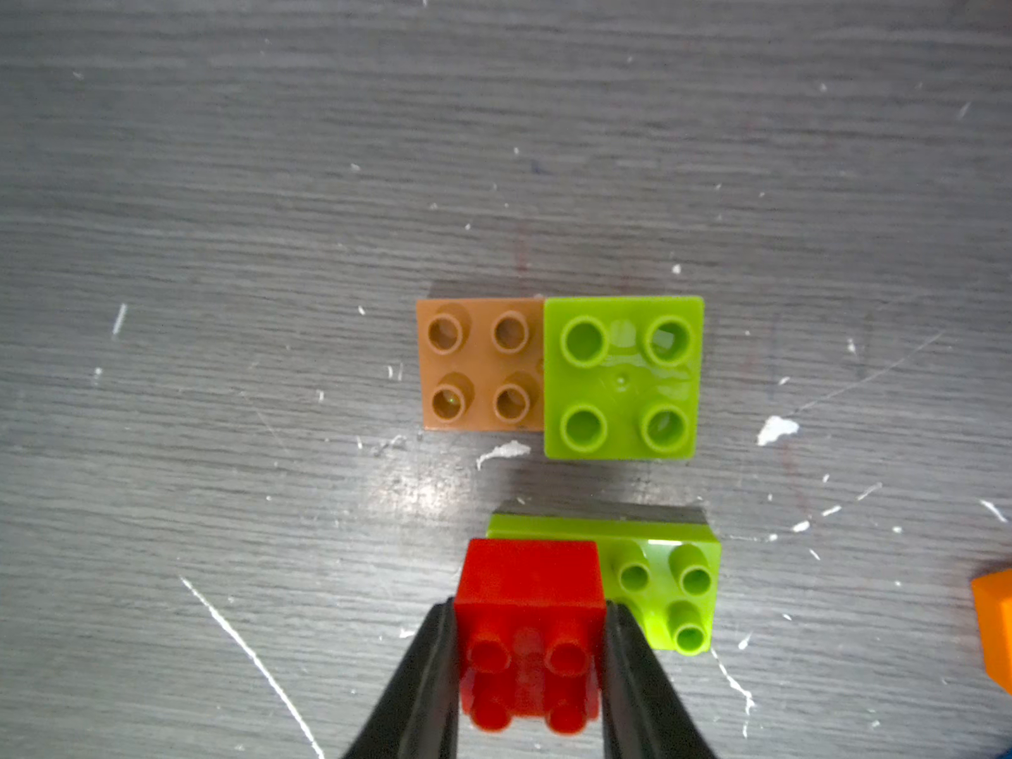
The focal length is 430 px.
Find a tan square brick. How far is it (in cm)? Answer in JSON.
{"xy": [479, 364], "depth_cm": 10.4}
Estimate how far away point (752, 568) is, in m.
0.121
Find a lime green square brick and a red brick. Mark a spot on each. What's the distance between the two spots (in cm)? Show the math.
Lime green square brick: at (624, 375), depth: about 8.4 cm
Red brick: at (527, 571), depth: about 9.5 cm
Offset across the image: about 4.5 cm
Depth offset = 9.5 - 8.4 = 1.1 cm
Straight-line distance = sqrt(offset across the image^2 + depth offset^2) = sqrt(4.5^2 + 1.1^2) = 4.6 cm
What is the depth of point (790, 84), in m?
0.099
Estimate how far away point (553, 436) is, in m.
0.086
